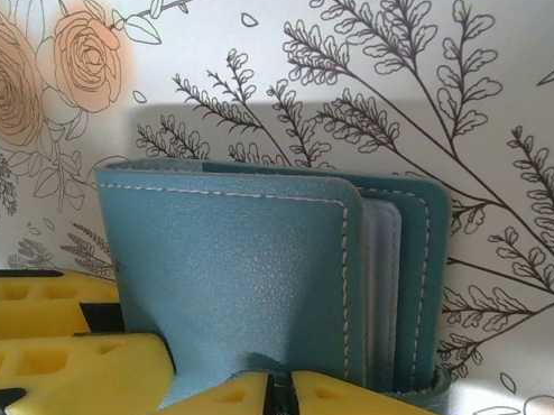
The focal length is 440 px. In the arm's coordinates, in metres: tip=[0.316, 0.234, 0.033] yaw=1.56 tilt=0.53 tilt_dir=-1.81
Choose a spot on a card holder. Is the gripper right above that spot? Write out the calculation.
Card holder: pixel (240, 258)
Spot straight below the gripper: (320, 342)
Offset right in the picture: about -0.010 m
Offset up in the picture: about 0.028 m
Picture right, in the arm's axes = (cos(yaw), sin(yaw)) = (cos(1.56), sin(1.56)) = (0.011, 1.000)
Picture up, in the arm's axes = (-sin(yaw), cos(yaw)) = (-1.000, 0.011)
Move = offset right * picture right + offset up * picture up = -0.010 * (0.011, 1.000) + 0.028 * (-1.000, 0.011) = (-0.028, -0.010) m
Goal = tip + move = (0.316, 0.234) + (-0.028, -0.010) = (0.288, 0.224) m
Length of the move = sqrt((-0.028)^2 + (-0.010)^2) = 0.030 m
Lined up (within 0.02 m)? 0.030 >= 0.02, so no
